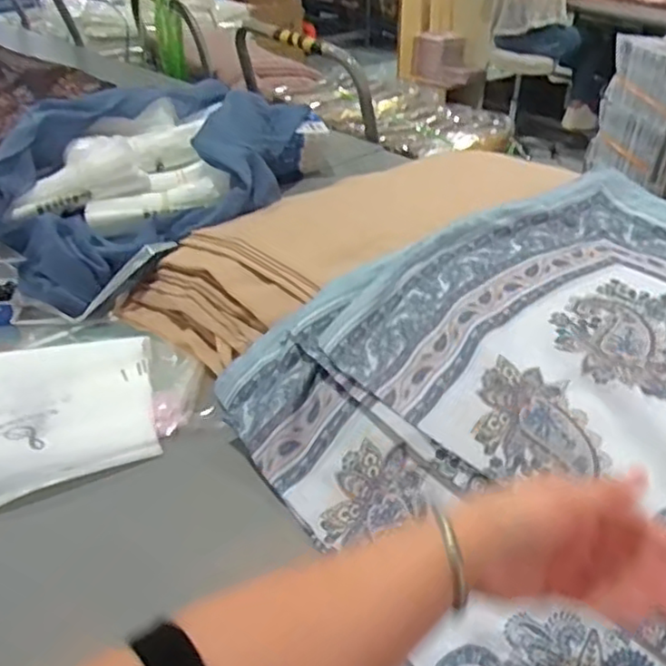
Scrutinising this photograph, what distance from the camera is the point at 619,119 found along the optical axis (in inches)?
69.45

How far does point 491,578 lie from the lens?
1.185 feet

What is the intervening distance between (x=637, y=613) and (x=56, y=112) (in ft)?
3.400

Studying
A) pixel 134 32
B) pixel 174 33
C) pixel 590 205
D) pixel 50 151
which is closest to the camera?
pixel 590 205

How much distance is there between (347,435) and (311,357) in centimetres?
9.0

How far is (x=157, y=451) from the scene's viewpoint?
0.683 metres

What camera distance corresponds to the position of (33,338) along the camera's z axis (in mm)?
868

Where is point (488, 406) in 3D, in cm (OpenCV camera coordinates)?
(13.9, 6.6, 58.4)

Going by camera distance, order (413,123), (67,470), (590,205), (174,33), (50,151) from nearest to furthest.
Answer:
1. (67,470)
2. (590,205)
3. (50,151)
4. (413,123)
5. (174,33)

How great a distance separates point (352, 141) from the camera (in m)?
1.291

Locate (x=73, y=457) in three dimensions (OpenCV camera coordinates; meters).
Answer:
(-0.246, 0.120, 0.672)

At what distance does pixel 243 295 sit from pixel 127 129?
18.08 inches

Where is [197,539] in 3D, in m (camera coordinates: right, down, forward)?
(-0.133, 0.207, 0.684)

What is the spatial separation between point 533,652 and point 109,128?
3.124 feet

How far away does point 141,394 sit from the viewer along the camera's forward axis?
743 millimetres

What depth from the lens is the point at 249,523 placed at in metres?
0.701

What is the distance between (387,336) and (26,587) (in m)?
0.396

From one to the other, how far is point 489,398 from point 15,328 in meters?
0.591

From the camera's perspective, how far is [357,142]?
130.2cm

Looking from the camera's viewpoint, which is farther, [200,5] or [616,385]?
[200,5]

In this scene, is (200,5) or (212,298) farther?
(200,5)

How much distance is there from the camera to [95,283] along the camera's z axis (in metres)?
0.857

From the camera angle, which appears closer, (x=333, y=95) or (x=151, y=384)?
(x=151, y=384)
